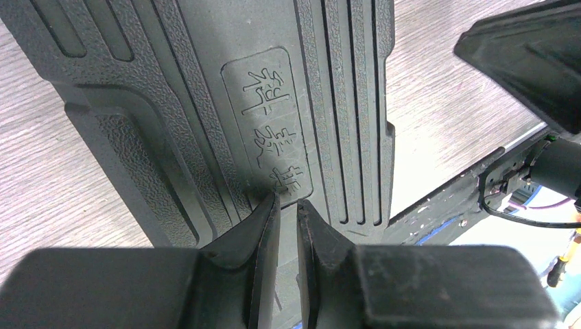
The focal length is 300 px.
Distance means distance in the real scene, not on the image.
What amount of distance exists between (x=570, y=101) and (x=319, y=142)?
13.6 cm

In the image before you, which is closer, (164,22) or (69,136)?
(164,22)

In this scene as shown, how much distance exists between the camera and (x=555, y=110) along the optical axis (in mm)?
158

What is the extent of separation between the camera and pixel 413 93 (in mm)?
251

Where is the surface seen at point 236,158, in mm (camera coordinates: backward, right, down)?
(-129, -23, -3)

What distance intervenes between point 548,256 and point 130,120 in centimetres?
85.6

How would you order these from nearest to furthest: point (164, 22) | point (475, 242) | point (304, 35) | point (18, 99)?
1. point (164, 22)
2. point (304, 35)
3. point (18, 99)
4. point (475, 242)

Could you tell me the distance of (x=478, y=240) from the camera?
441mm

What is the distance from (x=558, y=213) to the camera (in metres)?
0.51

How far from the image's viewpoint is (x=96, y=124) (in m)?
0.10

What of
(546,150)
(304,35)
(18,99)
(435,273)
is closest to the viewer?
(435,273)

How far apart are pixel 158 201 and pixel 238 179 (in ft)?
0.11

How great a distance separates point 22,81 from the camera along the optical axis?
0.14 meters

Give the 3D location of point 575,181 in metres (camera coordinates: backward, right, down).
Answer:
(-0.337, 0.328, 0.020)

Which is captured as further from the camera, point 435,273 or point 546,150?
point 546,150

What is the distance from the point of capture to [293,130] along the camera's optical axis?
0.13 meters

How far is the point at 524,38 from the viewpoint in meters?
0.15

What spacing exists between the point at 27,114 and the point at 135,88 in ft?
0.29

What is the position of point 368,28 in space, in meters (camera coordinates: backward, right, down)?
(-0.122, 0.032, -0.056)

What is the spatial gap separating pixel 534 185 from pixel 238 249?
1.719 feet

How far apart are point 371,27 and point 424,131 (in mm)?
184

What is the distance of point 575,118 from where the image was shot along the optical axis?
15.5 centimetres

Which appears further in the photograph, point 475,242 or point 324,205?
point 475,242
